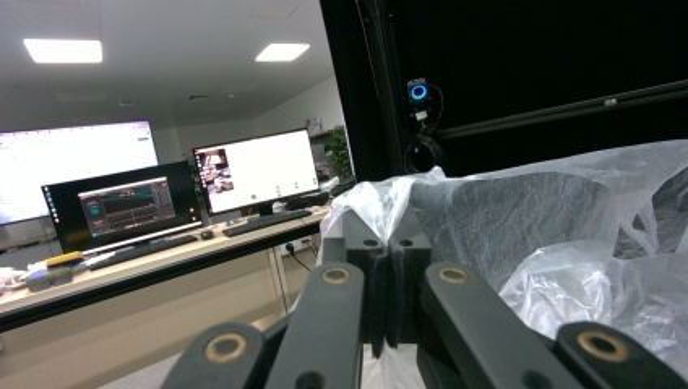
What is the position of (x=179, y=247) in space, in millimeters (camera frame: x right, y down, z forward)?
(-725, 230, 1547)

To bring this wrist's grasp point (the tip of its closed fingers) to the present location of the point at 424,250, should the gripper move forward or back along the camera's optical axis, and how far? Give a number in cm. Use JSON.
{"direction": "back", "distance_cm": 2.8}

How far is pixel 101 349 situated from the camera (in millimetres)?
1290

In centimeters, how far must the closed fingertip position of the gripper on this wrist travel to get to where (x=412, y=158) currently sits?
130.2

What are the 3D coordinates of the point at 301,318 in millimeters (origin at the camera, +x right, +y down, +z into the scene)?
(-8, 22, 62)

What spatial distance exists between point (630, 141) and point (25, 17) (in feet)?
14.002

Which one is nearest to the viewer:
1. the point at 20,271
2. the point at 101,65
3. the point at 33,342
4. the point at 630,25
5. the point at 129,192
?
the point at 630,25

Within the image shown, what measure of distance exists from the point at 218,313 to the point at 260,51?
12.982 ft

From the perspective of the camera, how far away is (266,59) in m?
4.871

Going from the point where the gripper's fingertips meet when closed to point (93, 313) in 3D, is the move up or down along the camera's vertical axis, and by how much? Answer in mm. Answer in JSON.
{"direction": "down", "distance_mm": 424}

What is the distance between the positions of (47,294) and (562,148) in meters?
1.538

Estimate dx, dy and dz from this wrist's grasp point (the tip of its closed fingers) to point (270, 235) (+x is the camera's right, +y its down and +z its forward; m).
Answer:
(-0.251, 0.127, 1.044)

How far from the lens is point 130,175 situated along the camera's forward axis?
5.405 ft

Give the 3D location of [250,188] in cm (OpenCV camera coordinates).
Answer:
(-48.7, -3.2, 184.5)

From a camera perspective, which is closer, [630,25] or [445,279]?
[445,279]

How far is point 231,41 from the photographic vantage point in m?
4.188

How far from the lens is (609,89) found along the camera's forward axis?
0.904 m

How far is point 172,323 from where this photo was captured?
1.430 meters

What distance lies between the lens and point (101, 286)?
934mm

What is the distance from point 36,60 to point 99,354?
146.60 inches

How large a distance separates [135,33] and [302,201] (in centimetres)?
296.7

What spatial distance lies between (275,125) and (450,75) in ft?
17.660

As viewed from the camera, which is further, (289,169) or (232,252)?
(289,169)

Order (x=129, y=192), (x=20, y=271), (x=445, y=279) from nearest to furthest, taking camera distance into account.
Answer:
(x=445, y=279), (x=20, y=271), (x=129, y=192)

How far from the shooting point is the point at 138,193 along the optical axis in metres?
1.668

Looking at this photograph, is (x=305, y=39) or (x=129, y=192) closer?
(x=129, y=192)

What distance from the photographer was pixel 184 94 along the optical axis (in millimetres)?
5371
